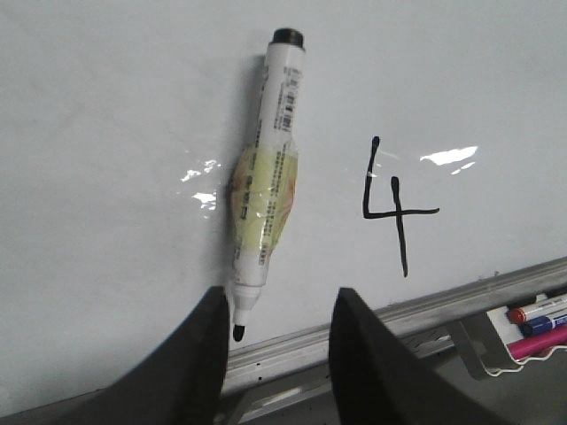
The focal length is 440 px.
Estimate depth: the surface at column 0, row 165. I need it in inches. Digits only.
6.3

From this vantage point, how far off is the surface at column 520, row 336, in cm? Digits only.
46.5

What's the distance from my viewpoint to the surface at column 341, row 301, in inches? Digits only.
4.4

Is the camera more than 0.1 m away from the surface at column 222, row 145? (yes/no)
yes

